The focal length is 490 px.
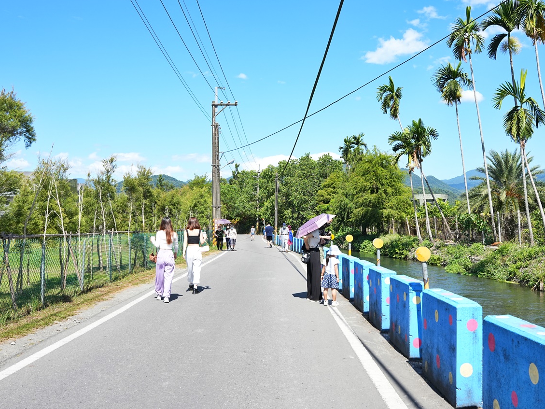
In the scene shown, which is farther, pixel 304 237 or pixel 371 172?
pixel 371 172

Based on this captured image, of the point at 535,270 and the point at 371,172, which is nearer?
the point at 535,270

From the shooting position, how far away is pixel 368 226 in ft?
154

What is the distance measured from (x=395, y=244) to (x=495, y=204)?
29.9ft

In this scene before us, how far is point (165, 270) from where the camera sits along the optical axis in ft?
35.3

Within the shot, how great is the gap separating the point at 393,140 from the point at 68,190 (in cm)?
2630

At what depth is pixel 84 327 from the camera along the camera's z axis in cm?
808

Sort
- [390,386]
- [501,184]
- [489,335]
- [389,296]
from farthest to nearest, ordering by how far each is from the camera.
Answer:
[501,184]
[389,296]
[390,386]
[489,335]

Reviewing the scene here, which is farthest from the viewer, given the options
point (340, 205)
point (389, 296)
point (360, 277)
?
point (340, 205)

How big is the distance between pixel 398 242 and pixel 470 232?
6.28 metres

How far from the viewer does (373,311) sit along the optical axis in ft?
27.8

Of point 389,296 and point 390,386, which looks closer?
point 390,386

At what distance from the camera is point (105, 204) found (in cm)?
3303

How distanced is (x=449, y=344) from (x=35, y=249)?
8.81 metres

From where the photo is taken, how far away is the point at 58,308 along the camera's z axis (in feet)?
32.4

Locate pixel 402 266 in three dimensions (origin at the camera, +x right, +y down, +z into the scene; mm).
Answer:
(8263, 3939, 30598)

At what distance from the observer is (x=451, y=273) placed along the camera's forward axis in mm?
27117

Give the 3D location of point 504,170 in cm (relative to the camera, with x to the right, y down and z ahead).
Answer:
(1968, -290, 4038)

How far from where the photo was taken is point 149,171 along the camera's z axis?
35846 mm

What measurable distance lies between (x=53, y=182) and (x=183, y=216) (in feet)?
134

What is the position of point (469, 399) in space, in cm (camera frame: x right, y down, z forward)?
(179, 177, 438)

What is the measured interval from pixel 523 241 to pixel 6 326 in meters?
30.3

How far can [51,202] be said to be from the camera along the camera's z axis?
968 inches
